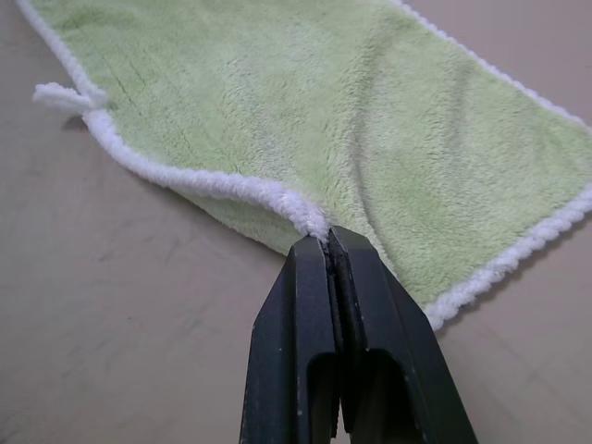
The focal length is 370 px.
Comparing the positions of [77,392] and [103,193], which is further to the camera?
[103,193]

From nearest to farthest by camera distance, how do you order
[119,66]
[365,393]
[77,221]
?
[365,393], [77,221], [119,66]

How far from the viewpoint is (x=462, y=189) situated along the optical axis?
6.93 inches

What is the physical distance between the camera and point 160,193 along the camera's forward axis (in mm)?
185

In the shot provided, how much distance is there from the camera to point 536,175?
7.06 inches

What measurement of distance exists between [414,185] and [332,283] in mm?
119

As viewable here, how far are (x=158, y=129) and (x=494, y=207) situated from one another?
0.596ft

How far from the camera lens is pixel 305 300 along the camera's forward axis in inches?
2.61

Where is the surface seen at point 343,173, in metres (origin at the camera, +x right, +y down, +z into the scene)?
(0.026, -0.024, 0.182)

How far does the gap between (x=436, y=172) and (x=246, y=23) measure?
177 mm

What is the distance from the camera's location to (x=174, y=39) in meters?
0.254

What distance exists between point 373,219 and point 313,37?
14.9 cm

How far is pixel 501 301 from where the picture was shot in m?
0.149

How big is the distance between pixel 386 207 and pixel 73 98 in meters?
0.188

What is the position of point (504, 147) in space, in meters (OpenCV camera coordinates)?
(0.111, -0.039, 0.189)

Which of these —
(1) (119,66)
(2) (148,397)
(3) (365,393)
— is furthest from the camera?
(1) (119,66)

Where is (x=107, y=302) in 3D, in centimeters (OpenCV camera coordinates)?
(-7.9, 3.5, 15.6)

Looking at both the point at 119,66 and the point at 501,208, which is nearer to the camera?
the point at 501,208

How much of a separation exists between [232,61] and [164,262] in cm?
14.4

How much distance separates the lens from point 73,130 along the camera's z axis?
21.3 centimetres

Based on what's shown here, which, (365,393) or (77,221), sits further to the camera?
(77,221)

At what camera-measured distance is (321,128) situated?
0.200 m

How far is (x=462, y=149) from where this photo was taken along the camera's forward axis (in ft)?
0.619
